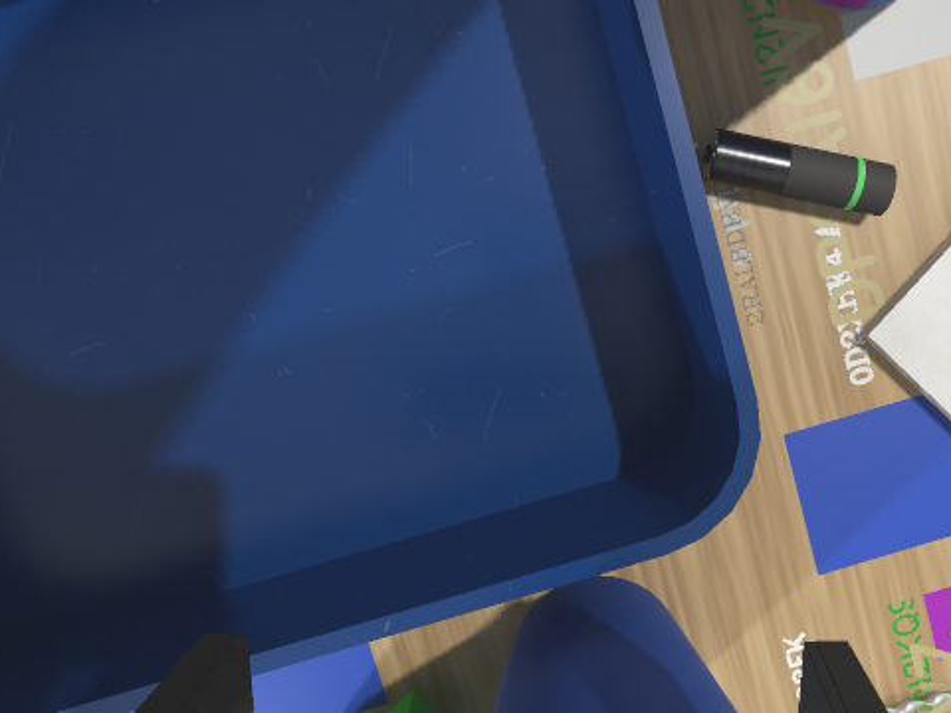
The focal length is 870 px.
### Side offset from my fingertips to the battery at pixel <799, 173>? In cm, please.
For the battery at pixel <799, 173>: 6.4 cm right.

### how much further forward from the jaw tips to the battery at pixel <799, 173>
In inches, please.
Approximately 4.6 in.

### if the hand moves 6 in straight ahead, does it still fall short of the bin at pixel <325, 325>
No

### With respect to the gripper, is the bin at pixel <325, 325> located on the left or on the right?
For the bin at pixel <325, 325>, it's left.

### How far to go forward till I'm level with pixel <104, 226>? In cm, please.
Something like 11.2 cm.

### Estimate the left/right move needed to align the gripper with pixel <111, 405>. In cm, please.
12.0 cm left to line up with pixel <111, 405>.

